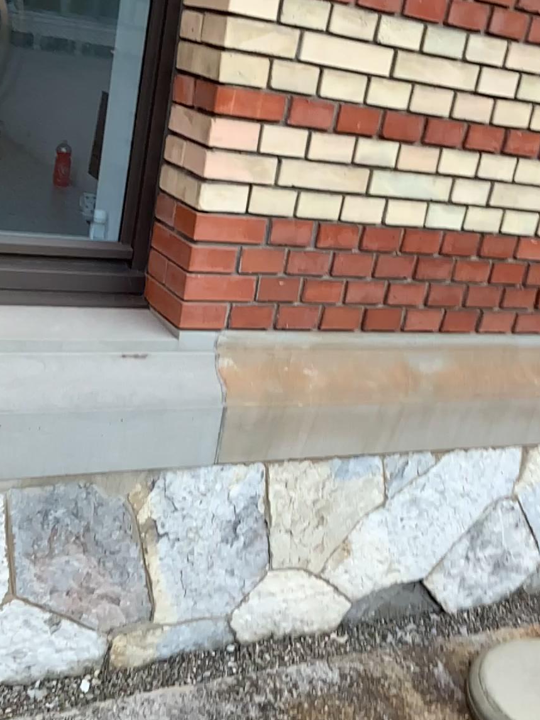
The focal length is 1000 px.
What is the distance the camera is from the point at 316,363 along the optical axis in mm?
2504

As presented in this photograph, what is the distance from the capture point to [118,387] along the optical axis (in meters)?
2.22

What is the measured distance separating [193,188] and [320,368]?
0.56 meters

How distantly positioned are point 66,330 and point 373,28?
991mm

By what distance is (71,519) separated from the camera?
2272 mm

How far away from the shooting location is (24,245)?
2.35 m

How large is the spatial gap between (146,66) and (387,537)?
138 centimetres

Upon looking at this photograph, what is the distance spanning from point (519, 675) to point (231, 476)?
0.96 metres

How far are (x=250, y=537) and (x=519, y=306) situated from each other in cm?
99

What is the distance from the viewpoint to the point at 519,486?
9.65ft

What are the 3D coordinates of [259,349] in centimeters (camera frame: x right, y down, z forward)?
(-2, -3, 244)

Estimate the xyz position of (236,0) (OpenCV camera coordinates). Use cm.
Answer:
(-7, -78, 213)

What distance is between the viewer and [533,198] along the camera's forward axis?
269cm

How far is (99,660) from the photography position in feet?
7.97

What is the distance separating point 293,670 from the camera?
8.53 ft

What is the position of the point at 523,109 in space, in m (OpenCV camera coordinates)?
(0.66, -0.65, 2.56)

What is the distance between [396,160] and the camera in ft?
7.97
